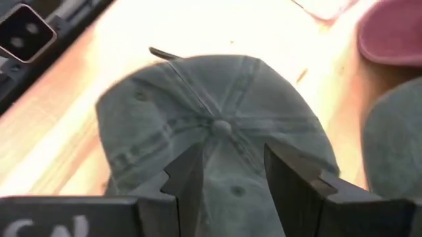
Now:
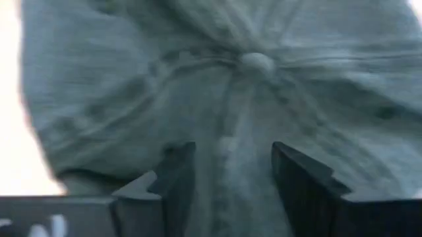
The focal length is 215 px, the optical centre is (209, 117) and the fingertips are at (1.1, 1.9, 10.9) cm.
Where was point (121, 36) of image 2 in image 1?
[150, 112]
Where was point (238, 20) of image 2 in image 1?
[211, 104]
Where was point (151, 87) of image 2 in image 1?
[164, 137]
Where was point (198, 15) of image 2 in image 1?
[189, 101]
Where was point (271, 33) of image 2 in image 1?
[229, 110]
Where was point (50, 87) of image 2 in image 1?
[114, 138]
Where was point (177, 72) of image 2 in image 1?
[176, 131]
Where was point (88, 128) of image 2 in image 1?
[131, 158]
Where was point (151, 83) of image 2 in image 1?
[165, 135]
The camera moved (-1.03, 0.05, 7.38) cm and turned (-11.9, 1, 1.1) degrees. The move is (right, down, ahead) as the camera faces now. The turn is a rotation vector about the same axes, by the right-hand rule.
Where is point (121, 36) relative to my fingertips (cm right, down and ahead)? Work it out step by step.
Same point in image 1: (150, 112)
Lens distortion: small
With the camera's turn undone = (150, 112) rotated by (11.9, -1, -1.1) degrees = (144, 68)
Shift in y = 68 - 36 = 32 px
Pixels from centre = 68 - 117 = -49 px
Depth = (focal length * move down - pixels from centre * move ahead) / shift = (215 * 0.05 - (-49) * 7.38) / 32 = (10.75 - (-361.62)) / 32 = 372.37 / 32 = 11.6 cm
Right of the camera = (x - centre x) * depth / focal length = (121 - 209) * 11.6 / 215 = -4.7 cm
Down from the camera = (y - centre y) * depth / focal length = (36 - 117) * 11.6 / 215 = -4.4 cm
From the fingertips = (right, down, depth) - fingertips = (-4.7, -4.4, 11.6) - (1.1, 1.9, 10.9) = (-5.8, -6.3, 0.7) cm
Would the fingertips close on that exact spot? no
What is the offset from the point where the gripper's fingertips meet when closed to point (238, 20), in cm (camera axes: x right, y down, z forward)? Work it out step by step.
Same point in image 1: (211, 104)
Lens distortion: small
With the camera's turn undone = (211, 104) rotated by (11.9, -1, -1.1) degrees = (207, 58)
Shift in y = 58 - 20 = 38 px
Pixels from centre = 58 - 117 = -59 px
Depth = (focal length * move down - pixels from centre * move ahead) / shift = (215 * 0.05 - (-59) * 7.38) / 38 = (10.75 - (-435.42)) / 38 = 446.17 / 38 = 11.7 cm
Right of the camera = (x - centre x) * depth / focal length = (238 - 209) * 11.7 / 215 = 1.6 cm
Down from the camera = (y - centre y) * depth / focal length = (20 - 117) * 11.7 / 215 = -5.3 cm
From the fingertips = (right, down, depth) - fingertips = (1.6, -5.3, 11.7) - (1.1, 1.9, 10.9) = (0.5, -7.2, 0.8) cm
Would the fingertips close on that exact spot? no
